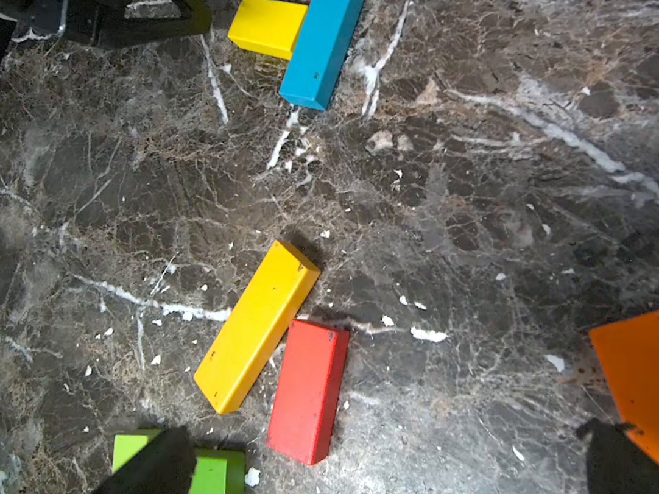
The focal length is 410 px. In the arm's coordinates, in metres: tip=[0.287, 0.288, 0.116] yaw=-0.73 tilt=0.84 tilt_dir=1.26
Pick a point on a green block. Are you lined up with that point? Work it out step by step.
Green block: at (218, 479)
Where the gripper would land if lowered vertically: (478, 396)
Error right in the image ≈ -0.137 m
Error up in the image ≈ -0.045 m
Image right, in the arm's axes = (cos(yaw), sin(yaw)) = (cos(-0.73), sin(-0.73)) = (0.745, -0.667)
Image up, in the arm's axes = (-sin(yaw), cos(yaw)) = (0.667, 0.745)
Move = error right * image right + error up * image up = -0.137 * (0.745, -0.667) + (-0.045) * (0.667, 0.745) = (-0.132, 0.058) m
New position = tip + move = (0.287, 0.288) + (-0.132, 0.058) = (0.155, 0.346) m
Length of the move = sqrt((-0.132)^2 + 0.058^2) = 0.144 m
Lined up (within 0.02 m)? 0.144 >= 0.02, so no
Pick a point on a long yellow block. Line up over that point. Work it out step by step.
Long yellow block: at (284, 281)
Where the gripper would land if lowered vertically: (478, 396)
Error right in the image ≈ -0.099 m
Error up in the image ≈ 0.051 m
Image right, in the arm's axes = (cos(yaw), sin(yaw)) = (cos(-0.73), sin(-0.73)) = (0.745, -0.667)
Image up, in the arm's axes = (-sin(yaw), cos(yaw)) = (0.667, 0.745)
Move = error right * image right + error up * image up = -0.099 * (0.745, -0.667) + 0.051 * (0.667, 0.745) = (-0.040, 0.104) m
New position = tip + move = (0.287, 0.288) + (-0.040, 0.104) = (0.247, 0.392) m
Length of the move = sqrt((-0.040)^2 + 0.104^2) = 0.111 m
Lined up before moving (within 0.02 m)? 0.111 >= 0.02, so no
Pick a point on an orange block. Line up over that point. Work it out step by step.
Orange block: at (657, 390)
Where the gripper would land if lowered vertically: (478, 396)
Error right in the image ≈ 0.068 m
Error up in the image ≈ 0.008 m
Image right, in the arm's axes = (cos(yaw), sin(yaw)) = (cos(-0.73), sin(-0.73)) = (0.745, -0.667)
Image up, in the arm's axes = (-sin(yaw), cos(yaw)) = (0.667, 0.745)
Move = error right * image right + error up * image up = 0.068 * (0.745, -0.667) + 0.008 * (0.667, 0.745) = (0.056, -0.039) m
New position = tip + move = (0.287, 0.288) + (0.056, -0.039) = (0.343, 0.249) m
Length of the move = sqrt(0.056^2 + (-0.039)^2) = 0.068 m
Lined up before moving (within 0.02 m)? 0.068 >= 0.02, so no
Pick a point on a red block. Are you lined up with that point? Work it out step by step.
Red block: at (316, 346)
Where the gripper would land if lowered vertically: (478, 396)
Error right in the image ≈ -0.078 m
Error up in the image ≈ 0.019 m
Image right, in the arm's axes = (cos(yaw), sin(yaw)) = (cos(-0.73), sin(-0.73)) = (0.745, -0.667)
Image up, in the arm's axes = (-sin(yaw), cos(yaw)) = (0.667, 0.745)
Move = error right * image right + error up * image up = -0.078 * (0.745, -0.667) + 0.019 * (0.667, 0.745) = (-0.045, 0.066) m
New position = tip + move = (0.287, 0.288) + (-0.045, 0.066) = (0.242, 0.354) m
Length of the move = sqrt((-0.045)^2 + 0.066^2) = 0.080 m
Lined up (within 0.02 m)? 0.080 >= 0.02, so no
